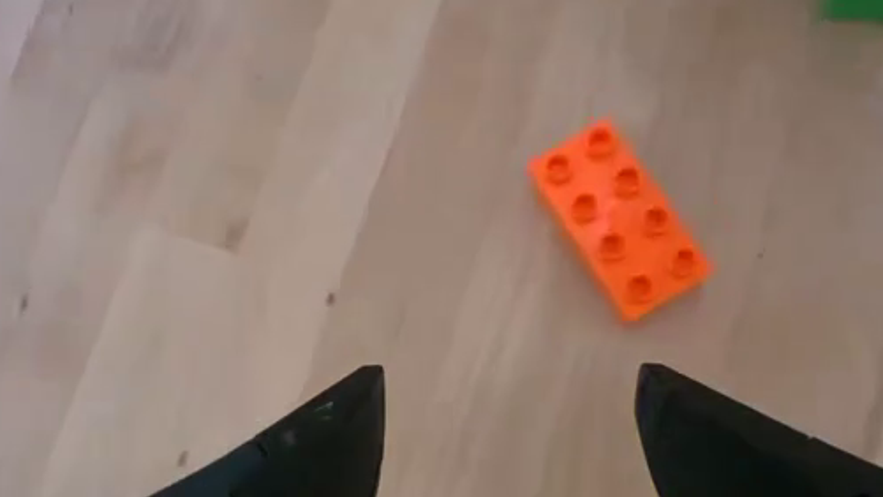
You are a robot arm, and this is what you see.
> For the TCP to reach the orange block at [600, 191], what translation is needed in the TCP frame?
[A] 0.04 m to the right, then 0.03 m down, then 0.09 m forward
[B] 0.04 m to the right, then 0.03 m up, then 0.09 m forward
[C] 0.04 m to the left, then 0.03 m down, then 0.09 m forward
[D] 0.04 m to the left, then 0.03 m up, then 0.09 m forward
B
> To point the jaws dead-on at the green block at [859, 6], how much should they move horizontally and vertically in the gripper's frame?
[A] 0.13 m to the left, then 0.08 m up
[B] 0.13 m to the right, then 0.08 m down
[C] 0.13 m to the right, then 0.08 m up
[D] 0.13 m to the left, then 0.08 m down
C
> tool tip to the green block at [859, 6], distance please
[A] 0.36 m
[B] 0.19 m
B
